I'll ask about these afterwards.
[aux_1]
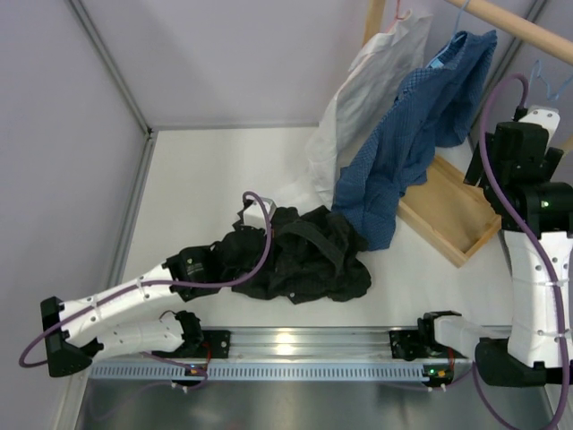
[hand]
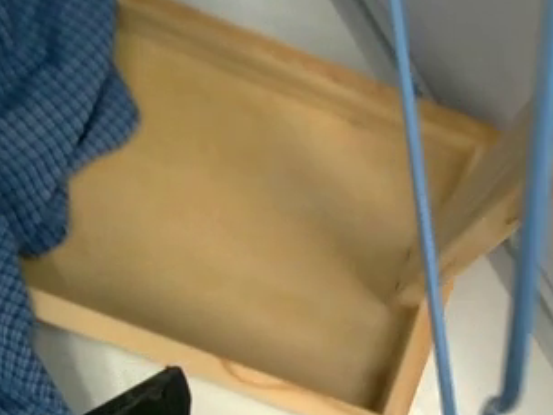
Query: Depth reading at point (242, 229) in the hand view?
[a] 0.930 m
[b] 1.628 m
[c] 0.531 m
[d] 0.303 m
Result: c
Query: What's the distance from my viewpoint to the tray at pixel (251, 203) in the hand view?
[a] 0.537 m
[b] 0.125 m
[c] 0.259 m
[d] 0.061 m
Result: a
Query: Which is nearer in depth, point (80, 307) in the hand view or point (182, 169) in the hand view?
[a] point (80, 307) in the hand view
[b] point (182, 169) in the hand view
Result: a
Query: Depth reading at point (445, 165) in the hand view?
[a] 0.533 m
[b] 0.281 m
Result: a
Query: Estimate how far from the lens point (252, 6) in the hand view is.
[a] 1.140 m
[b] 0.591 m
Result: b
